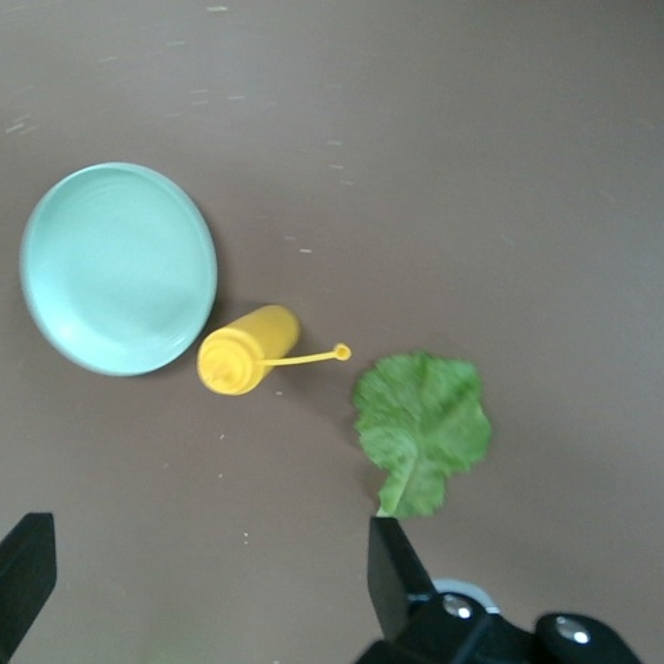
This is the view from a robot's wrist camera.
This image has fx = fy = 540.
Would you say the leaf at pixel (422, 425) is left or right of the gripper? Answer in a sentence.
Horizontally, the leaf at pixel (422, 425) is offset from the gripper to the right.
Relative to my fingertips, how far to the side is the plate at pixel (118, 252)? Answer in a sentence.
Taken left-right from the claw, the plate at pixel (118, 252) is located 11.8 centimetres to the left.
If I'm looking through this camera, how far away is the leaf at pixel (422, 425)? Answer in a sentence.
The leaf at pixel (422, 425) sits 47.6 centimetres from the camera.
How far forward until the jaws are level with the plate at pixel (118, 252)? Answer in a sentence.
The along-axis distance from the fingertips to the plate at pixel (118, 252) works out to 37.6 centimetres.
